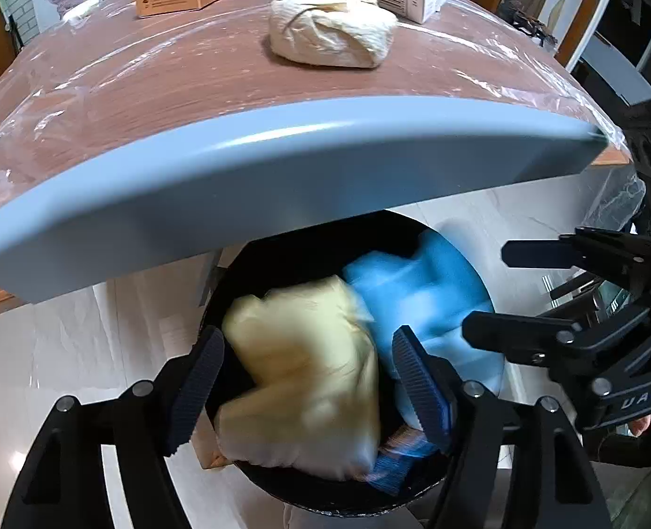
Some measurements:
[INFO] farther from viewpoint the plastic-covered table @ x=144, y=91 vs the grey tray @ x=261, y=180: The plastic-covered table
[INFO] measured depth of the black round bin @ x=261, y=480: 148 mm
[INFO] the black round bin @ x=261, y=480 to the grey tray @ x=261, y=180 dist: 187 mm
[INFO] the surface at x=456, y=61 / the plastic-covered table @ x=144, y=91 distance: 151 mm
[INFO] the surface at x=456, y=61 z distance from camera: 116 mm
